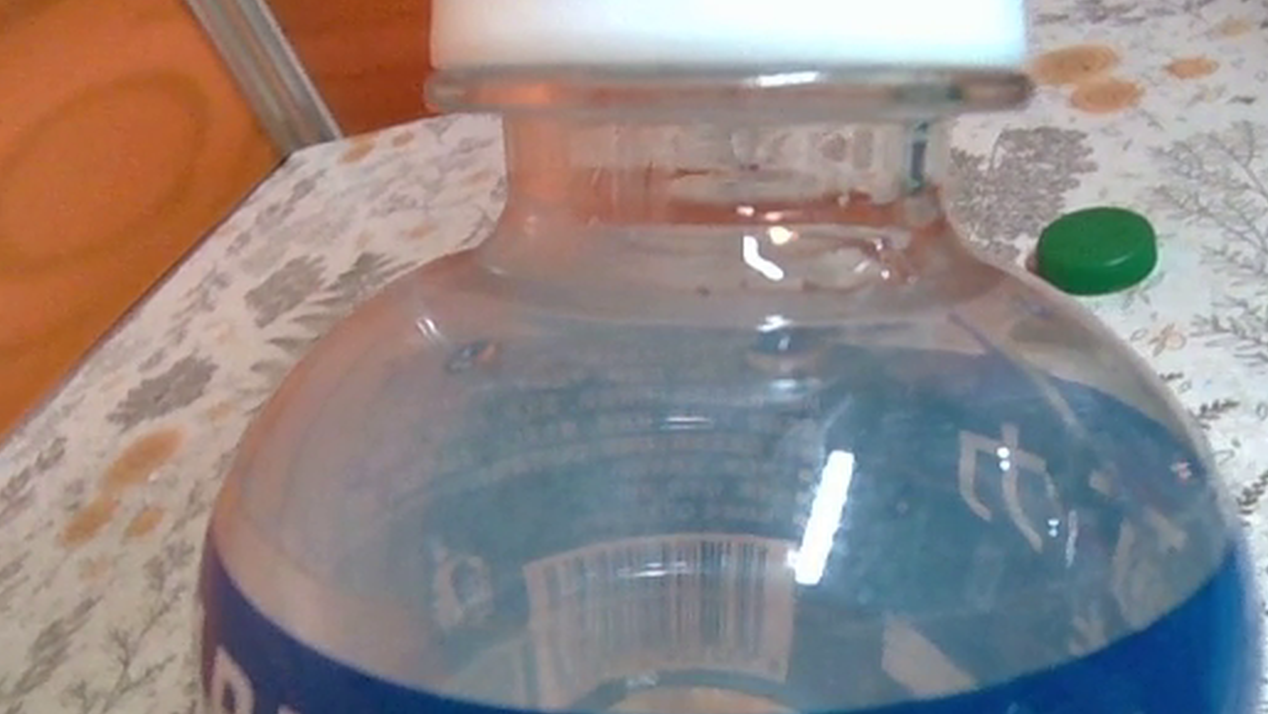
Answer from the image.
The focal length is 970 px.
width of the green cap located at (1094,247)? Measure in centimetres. 4.1 centimetres
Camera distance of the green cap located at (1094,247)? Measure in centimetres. 33.5 centimetres
